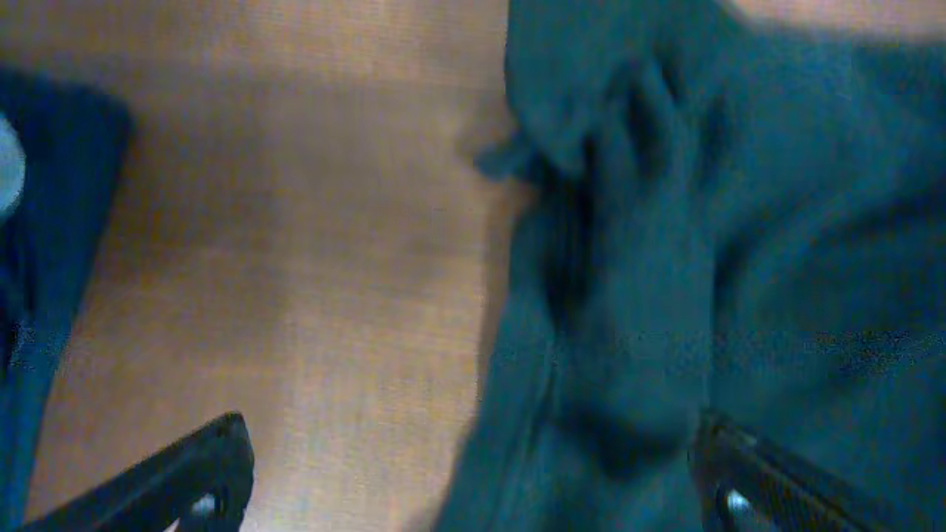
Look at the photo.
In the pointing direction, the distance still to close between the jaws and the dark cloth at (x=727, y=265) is 8.5 centimeters.
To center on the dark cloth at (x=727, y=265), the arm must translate right.
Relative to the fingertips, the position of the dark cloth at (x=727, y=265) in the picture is higher.
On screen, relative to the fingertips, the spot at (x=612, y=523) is lower.
